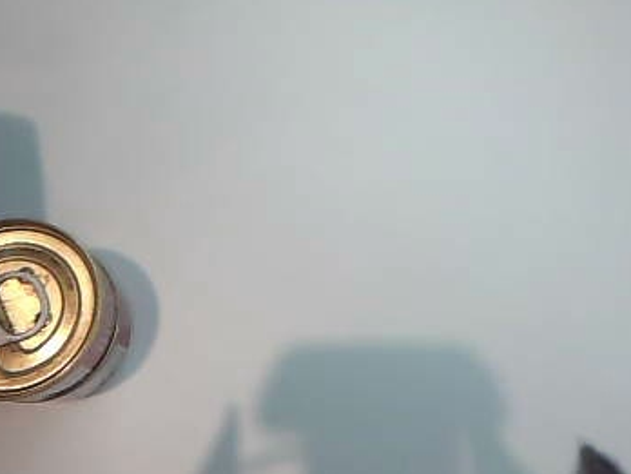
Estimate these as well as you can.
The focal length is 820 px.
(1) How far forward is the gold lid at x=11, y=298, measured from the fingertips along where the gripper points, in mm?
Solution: Roughly 126 millimetres
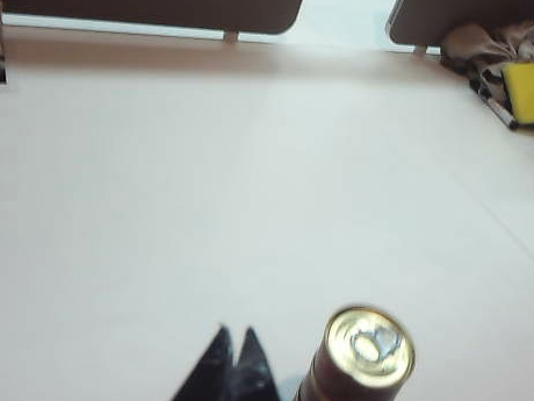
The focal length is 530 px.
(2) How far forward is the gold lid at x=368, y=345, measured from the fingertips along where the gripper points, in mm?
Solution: Roughly 143 millimetres
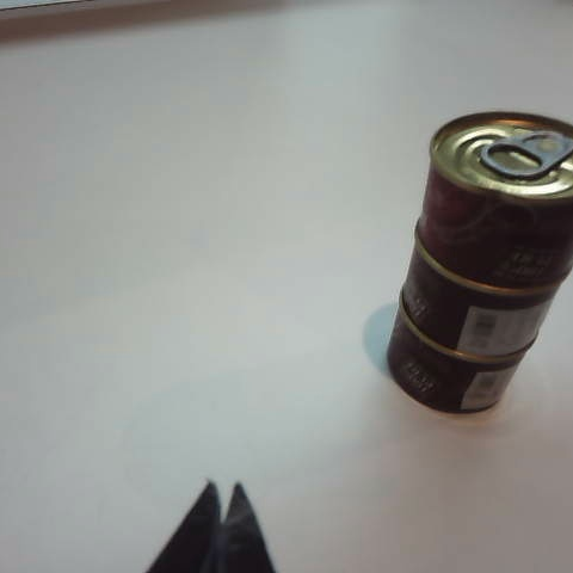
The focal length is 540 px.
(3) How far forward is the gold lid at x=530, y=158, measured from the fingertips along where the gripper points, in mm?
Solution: Roughly 107 millimetres
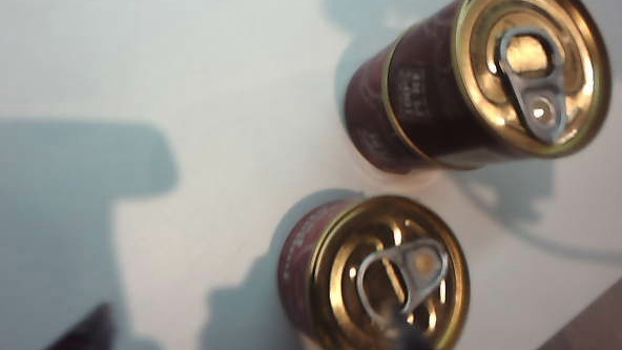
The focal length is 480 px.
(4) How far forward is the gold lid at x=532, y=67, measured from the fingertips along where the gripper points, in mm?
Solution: Roughly 61 millimetres
